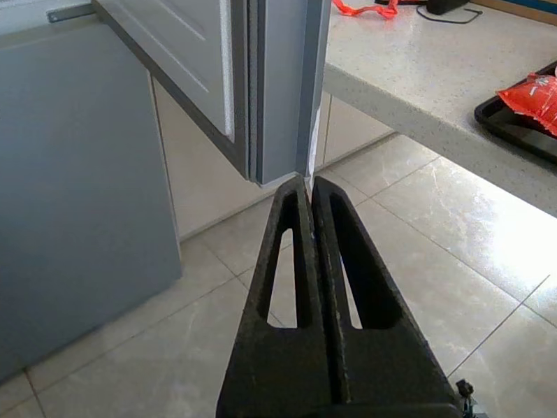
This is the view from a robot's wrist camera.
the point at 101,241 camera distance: 1031 mm
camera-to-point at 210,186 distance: 1286 mm
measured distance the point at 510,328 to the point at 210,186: 895 mm
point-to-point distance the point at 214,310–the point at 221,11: 939 mm
